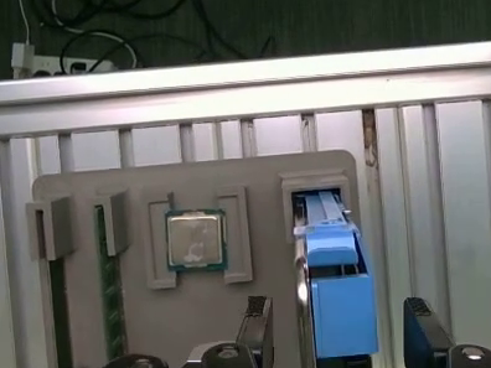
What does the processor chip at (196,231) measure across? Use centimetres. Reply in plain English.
The width across the processor chip at (196,231) works out to 3.4 cm.

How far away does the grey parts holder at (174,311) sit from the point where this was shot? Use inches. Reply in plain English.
The grey parts holder at (174,311) lies at roughly 12.2 in from the camera.

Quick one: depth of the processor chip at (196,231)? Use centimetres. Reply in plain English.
Along the camera's viewing axis, the processor chip at (196,231) is 29.9 cm out.

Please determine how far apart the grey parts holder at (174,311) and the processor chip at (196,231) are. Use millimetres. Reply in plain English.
In the real scene, the grey parts holder at (174,311) and the processor chip at (196,231) are separated by 57 mm, point to point.

